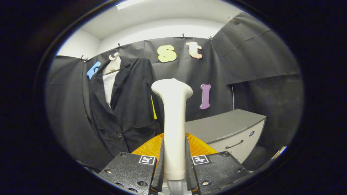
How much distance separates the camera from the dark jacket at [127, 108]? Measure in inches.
13.3 inches, roughly.

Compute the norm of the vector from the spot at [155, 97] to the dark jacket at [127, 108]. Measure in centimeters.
About 14.3 centimeters, straight-line.

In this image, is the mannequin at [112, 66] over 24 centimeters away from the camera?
Yes.

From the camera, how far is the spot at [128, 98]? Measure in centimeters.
Maybe 34.4 centimeters.

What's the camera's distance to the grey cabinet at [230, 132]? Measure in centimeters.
Close to 31.7 centimeters.

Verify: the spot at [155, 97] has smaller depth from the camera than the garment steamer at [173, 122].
No.

